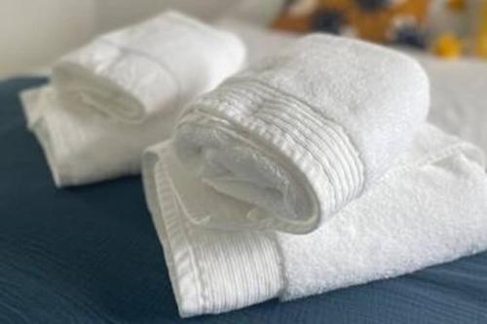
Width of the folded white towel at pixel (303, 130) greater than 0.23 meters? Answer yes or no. no
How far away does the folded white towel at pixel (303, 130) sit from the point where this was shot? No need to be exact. 84 centimeters or so.
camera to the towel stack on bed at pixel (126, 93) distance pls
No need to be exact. Estimated at 108 centimeters.
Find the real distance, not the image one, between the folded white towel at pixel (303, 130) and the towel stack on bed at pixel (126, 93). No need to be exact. Estimated: 31 centimeters.
